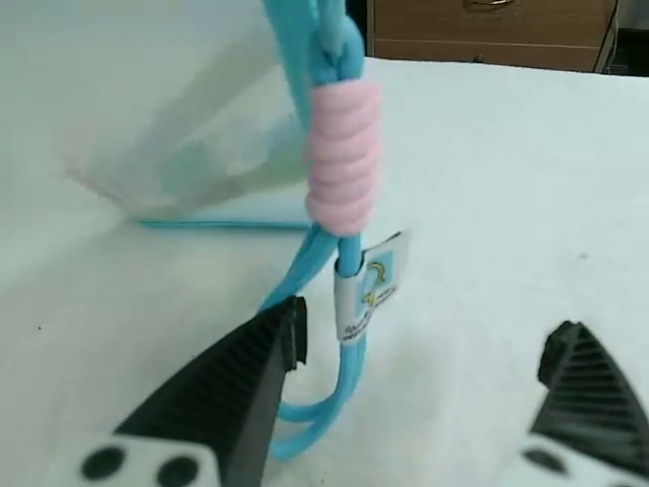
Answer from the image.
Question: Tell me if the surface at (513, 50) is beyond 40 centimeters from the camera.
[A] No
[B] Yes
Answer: B

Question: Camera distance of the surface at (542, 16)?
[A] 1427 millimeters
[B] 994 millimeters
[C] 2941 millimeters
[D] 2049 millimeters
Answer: B

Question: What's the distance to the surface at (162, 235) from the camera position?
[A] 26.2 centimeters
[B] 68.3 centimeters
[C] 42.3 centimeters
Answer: A

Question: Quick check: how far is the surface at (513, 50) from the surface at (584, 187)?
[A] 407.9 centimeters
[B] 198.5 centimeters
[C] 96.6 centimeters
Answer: C

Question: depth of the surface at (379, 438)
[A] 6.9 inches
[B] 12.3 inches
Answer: A

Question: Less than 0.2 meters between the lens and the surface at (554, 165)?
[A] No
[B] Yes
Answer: A

